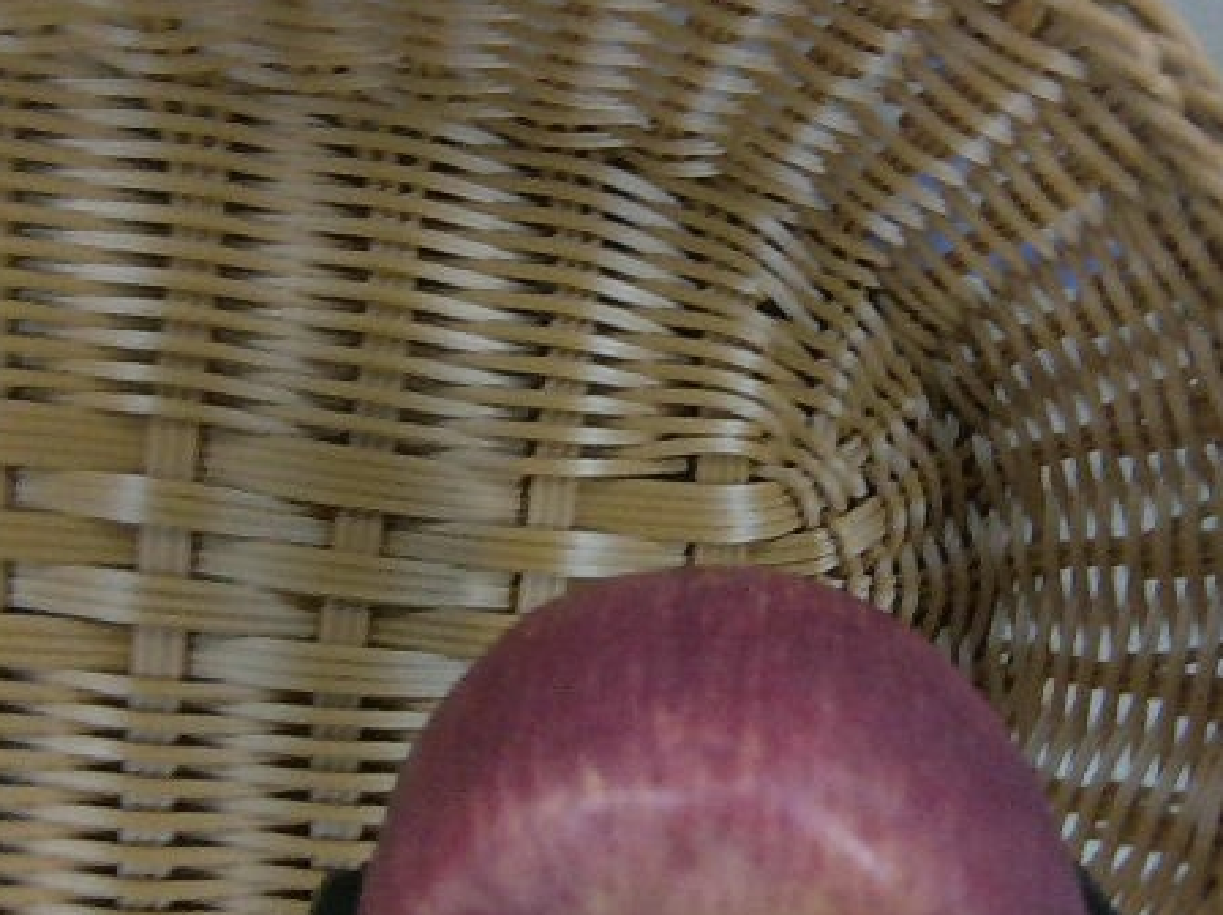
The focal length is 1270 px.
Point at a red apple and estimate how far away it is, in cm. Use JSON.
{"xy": [720, 856], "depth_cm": 10.8}
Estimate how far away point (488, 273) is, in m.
0.24
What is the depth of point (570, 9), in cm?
21.9
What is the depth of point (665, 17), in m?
0.22
